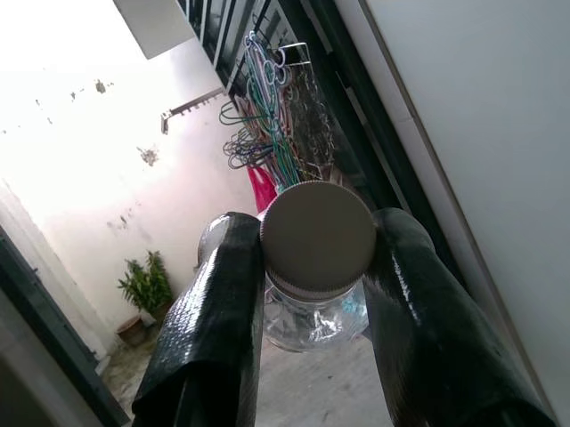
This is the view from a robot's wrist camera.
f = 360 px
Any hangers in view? Yes, there's a bunch of hangers hanging near the top of the view.
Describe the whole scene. The view is tilted, with two black gripper fingers around a clear container topped by a round lid. Behind it is a stained white wall with a potted plant at its base and a pale floor. Colourful hangers hang from dark bars near the top, and a plain pale surface fills the right side.
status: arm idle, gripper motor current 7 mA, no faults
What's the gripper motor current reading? 7 mA
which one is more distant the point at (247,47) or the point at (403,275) I think the point at (247,47).
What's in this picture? Two black gripper fingers are holding a clear container with a round greyish-brown lid, with a wall, a plant and hangers behind it.
